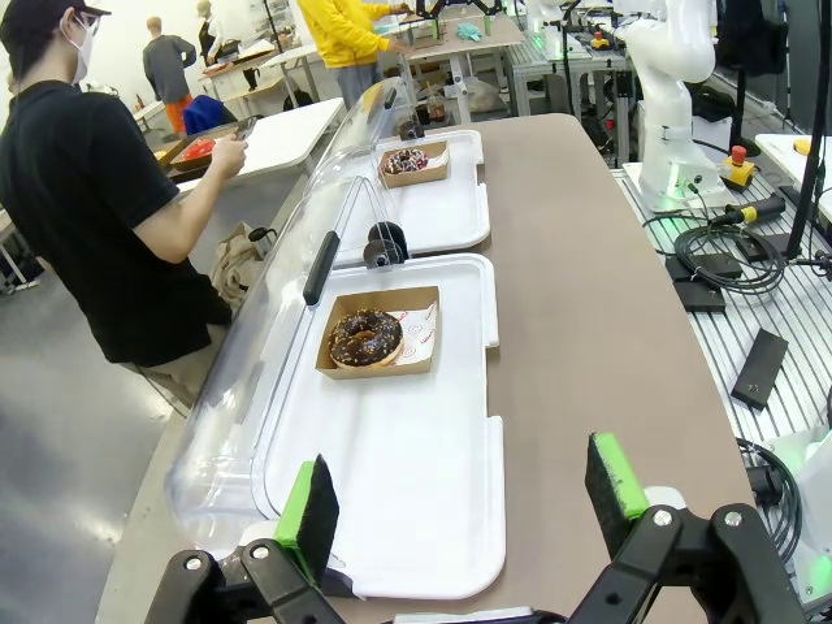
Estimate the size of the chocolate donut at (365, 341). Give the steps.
True size ≈ 8.9 cm
Edge pixels: (330, 338), (402, 338)
Size in pixels = 402 - 330 = 72 px
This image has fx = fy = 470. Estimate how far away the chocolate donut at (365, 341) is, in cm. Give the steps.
Distance = focal length * true size / size in pixels = 470 * 8.9 / 72 = 58.1 cm
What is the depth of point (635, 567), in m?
0.074
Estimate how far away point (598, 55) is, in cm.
194.2
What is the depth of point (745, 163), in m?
0.888
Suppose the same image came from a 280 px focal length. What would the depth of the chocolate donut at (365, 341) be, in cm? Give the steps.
Distance = focal length * true size / size in pixels = 280 * 8.9 / 72 = 34.6 cm
